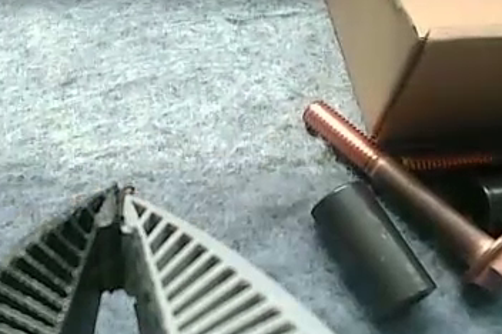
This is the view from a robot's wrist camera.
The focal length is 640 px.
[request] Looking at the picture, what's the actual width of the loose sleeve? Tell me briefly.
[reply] I'd say 18 mm.
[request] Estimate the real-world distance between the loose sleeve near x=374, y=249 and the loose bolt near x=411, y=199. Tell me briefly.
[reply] Around 25 mm, point to point.
